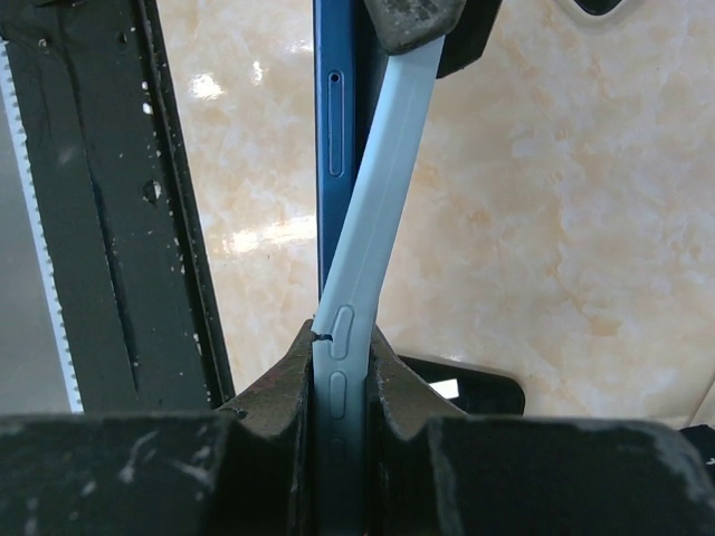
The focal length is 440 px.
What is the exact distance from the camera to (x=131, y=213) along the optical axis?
0.349 metres

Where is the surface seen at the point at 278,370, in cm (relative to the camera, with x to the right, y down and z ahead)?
(-1.8, 2.3, 10.0)

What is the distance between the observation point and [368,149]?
0.274 ft

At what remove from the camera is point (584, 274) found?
29.9cm

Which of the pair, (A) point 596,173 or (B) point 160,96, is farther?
(B) point 160,96

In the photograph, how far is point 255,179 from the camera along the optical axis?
1.094 ft

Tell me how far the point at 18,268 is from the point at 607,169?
466 mm

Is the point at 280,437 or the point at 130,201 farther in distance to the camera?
the point at 130,201

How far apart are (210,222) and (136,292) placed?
3.33 inches

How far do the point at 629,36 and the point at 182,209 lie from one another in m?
0.340

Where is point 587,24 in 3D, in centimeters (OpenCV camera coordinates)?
(15.3, -16.5, 28.8)

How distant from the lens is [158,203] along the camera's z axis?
0.346 metres

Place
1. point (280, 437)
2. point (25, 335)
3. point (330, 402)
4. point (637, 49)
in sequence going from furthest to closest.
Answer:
1. point (25, 335)
2. point (637, 49)
3. point (330, 402)
4. point (280, 437)

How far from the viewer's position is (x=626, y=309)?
0.970 ft

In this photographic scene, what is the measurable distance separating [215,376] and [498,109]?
292 mm

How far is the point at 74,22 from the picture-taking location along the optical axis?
34.5 centimetres

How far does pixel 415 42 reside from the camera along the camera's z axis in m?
0.076
